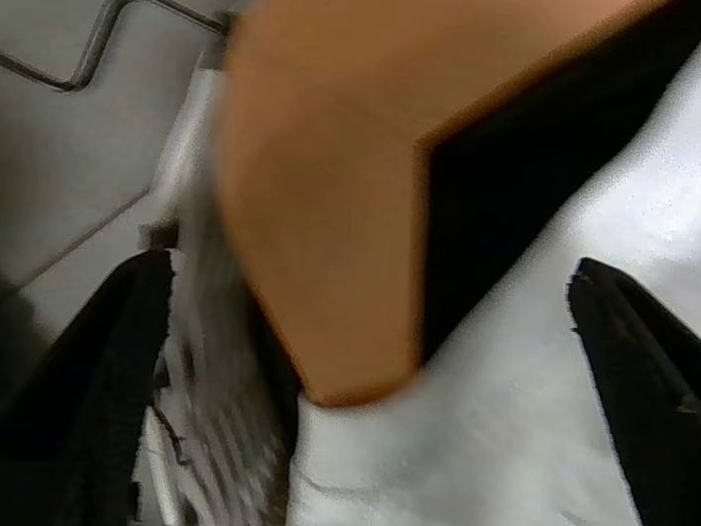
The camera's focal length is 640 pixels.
Q1. I want to know how far the spot at pixel (95, 261) is from the camera. (Unit: meters)
A1. 0.441m

Q2. What's the depth to the spot at pixel (128, 218) (meters)?
A2. 0.436m

Q3. How much is the distance from the spot at pixel (57, 172) to the spot at pixel (67, 78) (meters)?
A3. 0.062m

Q4. Let me know the depth of the spot at pixel (57, 172). (Unit: meters)
A4. 0.425m

Q5. Determine the distance from the spot at pixel (128, 218) to the spot at pixel (94, 21). (Unit: meters)
A5. 0.127m

Q6. What's the straight distance from the spot at pixel (3, 346) over to the spot at pixel (60, 97) (meters)?
A6. 0.184m

Q7. What's the depth of the spot at pixel (67, 78) in this frame (meters)?
A7. 0.412m

